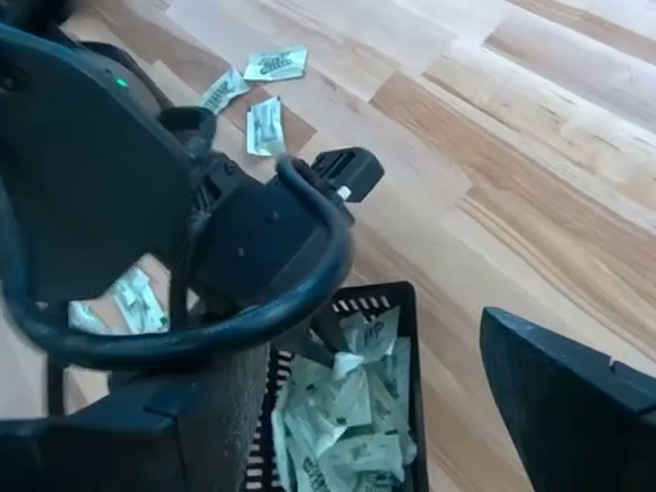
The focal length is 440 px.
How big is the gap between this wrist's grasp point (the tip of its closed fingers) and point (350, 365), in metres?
0.182

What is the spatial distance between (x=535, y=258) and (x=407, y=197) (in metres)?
0.101

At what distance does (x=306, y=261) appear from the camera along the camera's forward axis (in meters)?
0.170

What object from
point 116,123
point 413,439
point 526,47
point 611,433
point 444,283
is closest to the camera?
point 611,433

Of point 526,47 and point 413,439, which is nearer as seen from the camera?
point 413,439

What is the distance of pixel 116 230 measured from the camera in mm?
123

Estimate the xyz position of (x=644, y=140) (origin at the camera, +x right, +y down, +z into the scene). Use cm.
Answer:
(21.2, -7.1, 29.1)

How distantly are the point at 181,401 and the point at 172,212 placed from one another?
0.071m

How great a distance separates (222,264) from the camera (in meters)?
0.182

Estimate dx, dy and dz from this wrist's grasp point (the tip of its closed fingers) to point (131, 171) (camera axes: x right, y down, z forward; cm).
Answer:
(-6.5, -3.8, 0.9)

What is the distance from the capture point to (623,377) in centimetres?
6.8

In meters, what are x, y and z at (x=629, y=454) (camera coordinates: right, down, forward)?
(0.041, 0.028, 0.059)

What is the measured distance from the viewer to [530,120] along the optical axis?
32.2cm

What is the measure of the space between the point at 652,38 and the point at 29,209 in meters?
0.387

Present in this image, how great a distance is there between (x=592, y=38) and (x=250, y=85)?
0.955 ft

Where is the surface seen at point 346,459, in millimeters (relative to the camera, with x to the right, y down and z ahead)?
(11, 131, 272)

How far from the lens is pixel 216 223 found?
0.191 metres

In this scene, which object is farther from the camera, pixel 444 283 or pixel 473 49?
pixel 473 49

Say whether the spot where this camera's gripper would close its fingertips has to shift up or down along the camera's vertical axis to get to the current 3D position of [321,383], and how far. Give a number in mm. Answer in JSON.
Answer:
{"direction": "down", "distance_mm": 70}

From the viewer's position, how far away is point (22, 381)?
0.427 metres

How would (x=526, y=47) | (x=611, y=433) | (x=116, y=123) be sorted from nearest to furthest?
(x=611, y=433) → (x=116, y=123) → (x=526, y=47)

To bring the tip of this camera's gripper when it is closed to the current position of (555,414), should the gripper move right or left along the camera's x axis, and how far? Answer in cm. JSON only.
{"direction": "right", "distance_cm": 2.5}

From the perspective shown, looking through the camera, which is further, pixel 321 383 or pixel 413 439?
pixel 321 383

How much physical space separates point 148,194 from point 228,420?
0.069 meters

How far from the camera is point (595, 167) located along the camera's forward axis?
297mm

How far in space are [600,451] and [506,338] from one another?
2.9cm

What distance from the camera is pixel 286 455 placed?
285 millimetres
